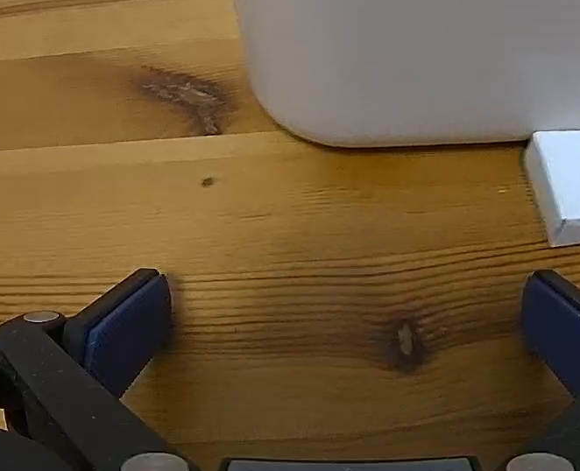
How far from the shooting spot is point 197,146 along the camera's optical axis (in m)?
0.201

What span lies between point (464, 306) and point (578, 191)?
0.044 metres

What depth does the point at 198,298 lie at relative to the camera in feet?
0.558

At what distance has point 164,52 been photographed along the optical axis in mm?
230

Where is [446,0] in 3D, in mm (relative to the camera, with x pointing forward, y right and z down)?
(137, 35, -52)

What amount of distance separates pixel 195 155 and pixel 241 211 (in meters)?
0.027

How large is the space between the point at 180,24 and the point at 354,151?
0.093 meters

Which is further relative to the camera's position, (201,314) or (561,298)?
(201,314)

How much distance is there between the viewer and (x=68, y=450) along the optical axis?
2.92 inches

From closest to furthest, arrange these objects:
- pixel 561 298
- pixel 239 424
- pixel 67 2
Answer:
1. pixel 561 298
2. pixel 239 424
3. pixel 67 2

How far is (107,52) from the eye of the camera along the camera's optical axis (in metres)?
0.232

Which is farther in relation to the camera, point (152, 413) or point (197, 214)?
point (197, 214)

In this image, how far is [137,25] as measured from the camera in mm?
240

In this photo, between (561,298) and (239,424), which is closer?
(561,298)

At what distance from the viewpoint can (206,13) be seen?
0.795ft

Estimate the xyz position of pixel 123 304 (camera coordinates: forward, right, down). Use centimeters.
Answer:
(12.6, -3.3, 1.4)

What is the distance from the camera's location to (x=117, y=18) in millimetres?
244

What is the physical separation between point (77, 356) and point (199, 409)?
0.052 meters

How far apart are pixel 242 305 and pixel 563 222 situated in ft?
0.283

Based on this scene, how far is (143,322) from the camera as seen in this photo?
5.28 inches

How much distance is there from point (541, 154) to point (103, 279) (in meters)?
0.126

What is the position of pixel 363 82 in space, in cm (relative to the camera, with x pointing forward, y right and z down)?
(16.2, 1.8, -3.9)

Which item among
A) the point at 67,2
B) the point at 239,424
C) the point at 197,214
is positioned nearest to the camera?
the point at 239,424
